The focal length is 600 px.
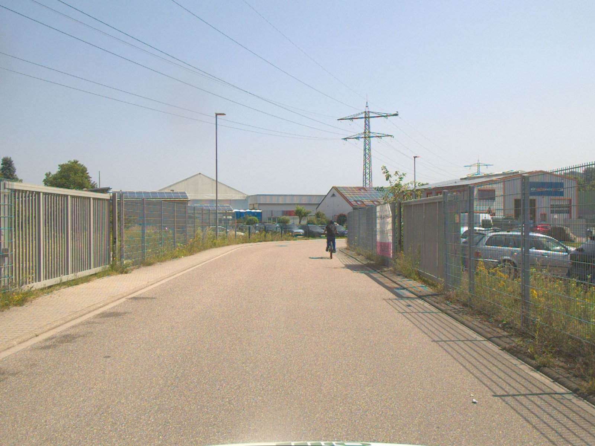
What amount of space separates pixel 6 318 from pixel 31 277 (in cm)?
297

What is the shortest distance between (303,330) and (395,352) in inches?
67.5

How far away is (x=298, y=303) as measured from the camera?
1110 centimetres

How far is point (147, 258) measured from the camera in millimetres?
19327

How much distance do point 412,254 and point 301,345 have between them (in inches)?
434

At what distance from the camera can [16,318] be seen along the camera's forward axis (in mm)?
8807

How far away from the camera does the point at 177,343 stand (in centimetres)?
751

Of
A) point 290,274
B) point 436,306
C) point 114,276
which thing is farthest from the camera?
point 290,274

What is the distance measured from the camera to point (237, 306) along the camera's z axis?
10622mm

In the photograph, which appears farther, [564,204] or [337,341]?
[337,341]

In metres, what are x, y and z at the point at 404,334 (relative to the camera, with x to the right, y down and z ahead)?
(1.46, 1.46, 8.28)

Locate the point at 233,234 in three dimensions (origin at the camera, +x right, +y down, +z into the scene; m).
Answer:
(-4.31, 0.76, 40.44)

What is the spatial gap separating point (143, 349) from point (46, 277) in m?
6.32

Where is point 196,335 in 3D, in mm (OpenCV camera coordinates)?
(-1334, 1406, 7903)

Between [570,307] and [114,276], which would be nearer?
[570,307]

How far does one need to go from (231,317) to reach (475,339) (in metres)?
3.66

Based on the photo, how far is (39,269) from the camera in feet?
39.4

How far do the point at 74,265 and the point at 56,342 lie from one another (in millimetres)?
6936

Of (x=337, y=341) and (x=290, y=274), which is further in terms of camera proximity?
(x=290, y=274)

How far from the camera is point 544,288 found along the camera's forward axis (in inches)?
308

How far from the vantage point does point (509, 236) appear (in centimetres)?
893

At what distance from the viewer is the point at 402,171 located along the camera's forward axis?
68.9 ft

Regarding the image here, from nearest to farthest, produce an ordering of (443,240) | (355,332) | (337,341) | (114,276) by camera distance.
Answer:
(337,341)
(355,332)
(443,240)
(114,276)
